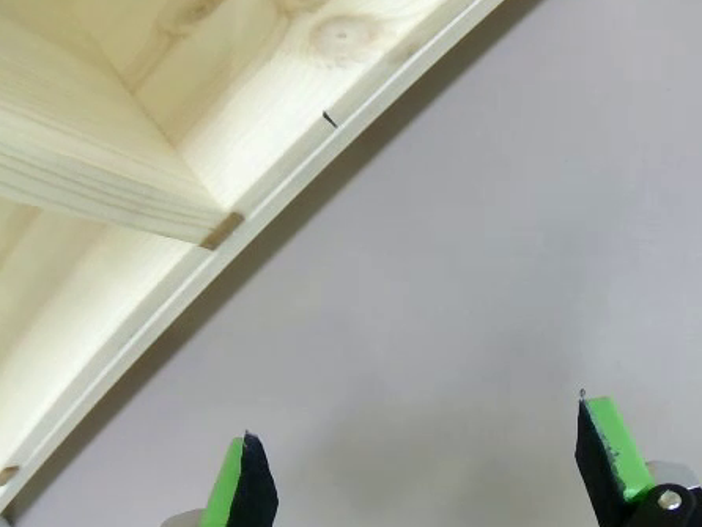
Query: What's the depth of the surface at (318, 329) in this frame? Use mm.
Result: 272 mm
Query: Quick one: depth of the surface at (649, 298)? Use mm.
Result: 227 mm
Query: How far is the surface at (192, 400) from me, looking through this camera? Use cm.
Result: 29 cm
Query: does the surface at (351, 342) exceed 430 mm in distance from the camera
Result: no
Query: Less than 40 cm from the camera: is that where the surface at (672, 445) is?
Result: yes
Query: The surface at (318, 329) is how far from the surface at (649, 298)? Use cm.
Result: 15 cm
